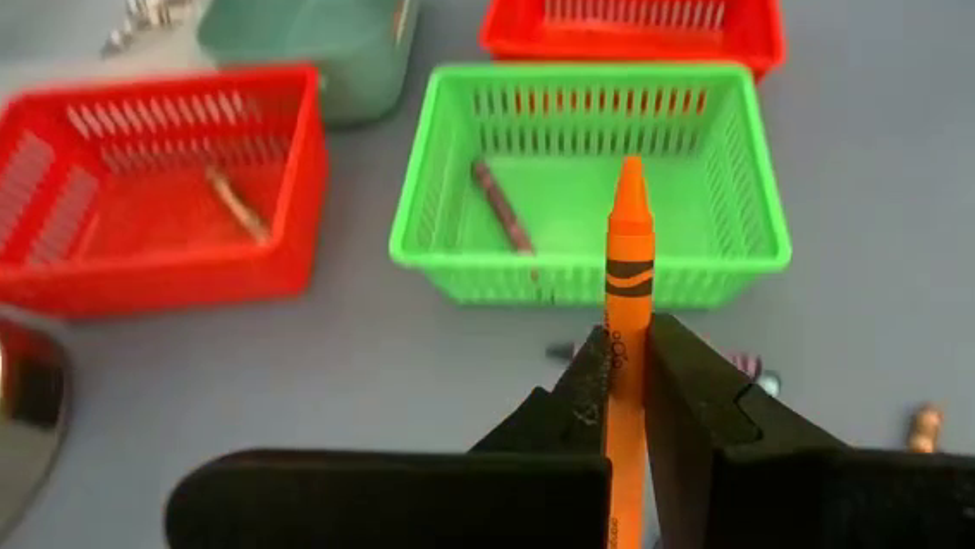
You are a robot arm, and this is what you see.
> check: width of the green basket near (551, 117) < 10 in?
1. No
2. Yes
2
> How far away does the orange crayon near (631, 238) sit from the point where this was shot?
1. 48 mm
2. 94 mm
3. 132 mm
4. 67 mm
2
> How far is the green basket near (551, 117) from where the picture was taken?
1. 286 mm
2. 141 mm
1
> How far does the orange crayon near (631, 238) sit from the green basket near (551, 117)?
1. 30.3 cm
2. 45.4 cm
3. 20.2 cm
3
